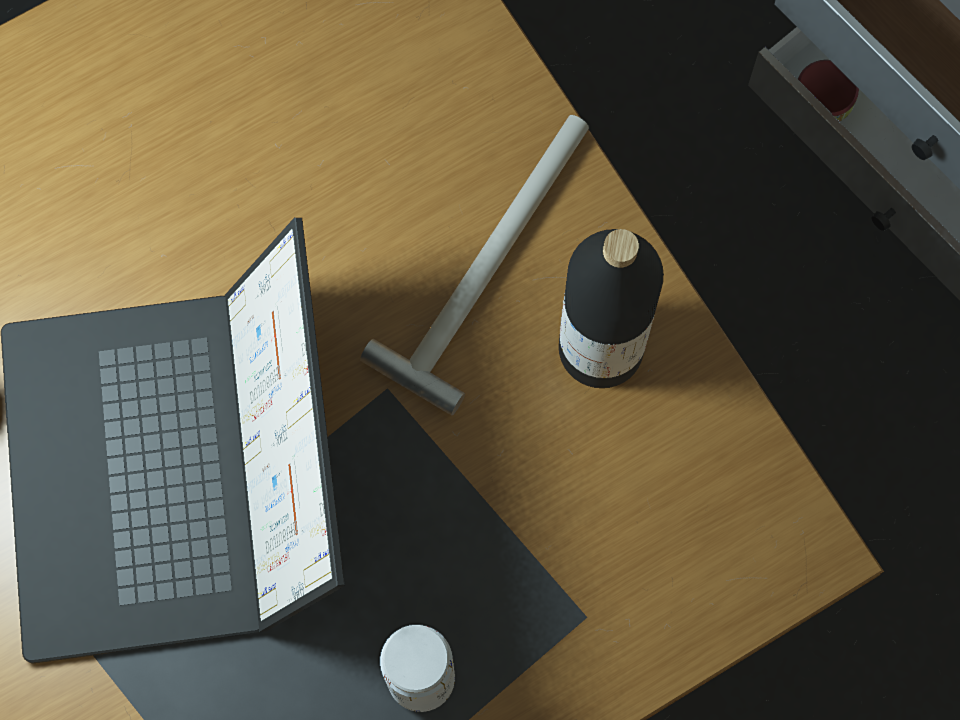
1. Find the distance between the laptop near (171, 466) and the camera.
6.3 ft.
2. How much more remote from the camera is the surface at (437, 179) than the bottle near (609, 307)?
1.0 ft.
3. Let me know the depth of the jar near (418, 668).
5.7 ft.
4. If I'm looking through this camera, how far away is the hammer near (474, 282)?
6.5 ft.
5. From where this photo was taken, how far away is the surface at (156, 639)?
6.2 ft.
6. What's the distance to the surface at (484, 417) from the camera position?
6.4 ft.
